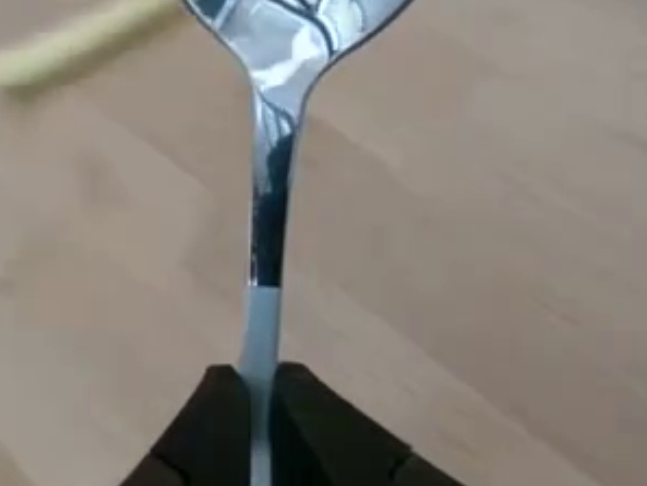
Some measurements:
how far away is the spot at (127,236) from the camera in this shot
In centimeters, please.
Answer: About 28.6cm.
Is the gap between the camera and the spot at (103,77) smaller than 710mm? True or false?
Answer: True.
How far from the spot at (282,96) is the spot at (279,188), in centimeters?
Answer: About 1.3cm.
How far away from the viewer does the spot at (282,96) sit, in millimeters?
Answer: About 94mm.
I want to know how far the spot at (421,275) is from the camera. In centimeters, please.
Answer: About 25.7cm.
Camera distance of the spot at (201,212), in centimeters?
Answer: About 28.1cm.
